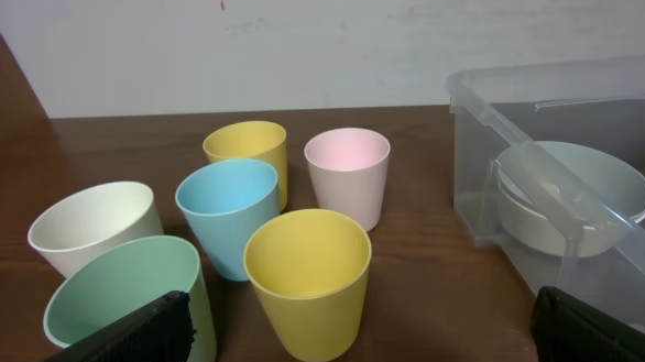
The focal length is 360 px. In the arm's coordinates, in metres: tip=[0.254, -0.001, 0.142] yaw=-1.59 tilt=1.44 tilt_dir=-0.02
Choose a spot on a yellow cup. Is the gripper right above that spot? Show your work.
Yellow cup: at (309, 248)
Going straight down, the gripper lands: below the image
Offset right in the image ~ -0.032 m
Offset up in the image ~ 0.123 m
Image right, in the arm's axes = (cos(yaw), sin(yaw)) = (cos(-1.59), sin(-1.59)) = (-0.019, -1.000)
Image up, in the arm's axes = (-sin(yaw), cos(yaw)) = (1.000, -0.019)
Move = offset right * image right + offset up * image up = -0.032 * (-0.019, -1.000) + 0.123 * (1.000, -0.019) = (0.124, 0.030) m
Target = tip + move = (0.254, -0.001) + (0.124, 0.030) = (0.378, 0.029) m
Length of the move = sqrt(0.124**2 + 0.030**2) = 0.128 m
Lined up (within 0.02 m)? 0.128 >= 0.02, so no
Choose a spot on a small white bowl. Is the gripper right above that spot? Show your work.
Small white bowl: at (612, 178)
Going straight down, the gripper lands: below the image
Offset right in the image ~ 0.220 m
Offset up in the image ~ 0.194 m
Image right, in the arm's axes = (cos(yaw), sin(yaw)) = (cos(-1.59), sin(-1.59)) = (-0.019, -1.000)
Image up, in the arm's axes = (-sin(yaw), cos(yaw)) = (1.000, -0.019)
Move = offset right * image right + offset up * image up = 0.220 * (-0.019, -1.000) + 0.194 * (1.000, -0.019) = (0.190, -0.224) m
Target = tip + move = (0.254, -0.001) + (0.190, -0.224) = (0.444, -0.225) m
Length of the move = sqrt(0.190**2 + (-0.224)**2) = 0.294 m
Lined up (within 0.02 m)? 0.294 >= 0.02, so no
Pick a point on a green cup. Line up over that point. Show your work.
Green cup: at (150, 267)
Going straight down, the gripper lands: below the image
Offset right in the image ~ -0.135 m
Offset up in the image ~ 0.100 m
Image right, in the arm's axes = (cos(yaw), sin(yaw)) = (cos(-1.59), sin(-1.59)) = (-0.019, -1.000)
Image up, in the arm's axes = (-sin(yaw), cos(yaw)) = (1.000, -0.019)
Move = offset right * image right + offset up * image up = -0.135 * (-0.019, -1.000) + 0.100 * (1.000, -0.019) = (0.103, 0.133) m
Target = tip + move = (0.254, -0.001) + (0.103, 0.133) = (0.357, 0.132) m
Length of the move = sqrt(0.103**2 + 0.133**2) = 0.168 m
Lined up already (within 0.02 m)? 0.168 >= 0.02, so no
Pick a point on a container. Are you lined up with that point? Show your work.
Container: at (590, 103)
Going straight down, the gripper lands: below the image
Offset right in the image ~ 0.230 m
Offset up in the image ~ 0.269 m
Image right, in the arm's axes = (cos(yaw), sin(yaw)) = (cos(-1.59), sin(-1.59)) = (-0.019, -1.000)
Image up, in the arm's axes = (-sin(yaw), cos(yaw)) = (1.000, -0.019)
Move = offset right * image right + offset up * image up = 0.230 * (-0.019, -1.000) + 0.269 * (1.000, -0.019) = (0.265, -0.235) m
Target = tip + move = (0.254, -0.001) + (0.265, -0.235) = (0.519, -0.236) m
Length of the move = sqrt(0.265**2 + (-0.235)**2) = 0.354 m
Lined up (within 0.02 m)? 0.354 >= 0.02, so no
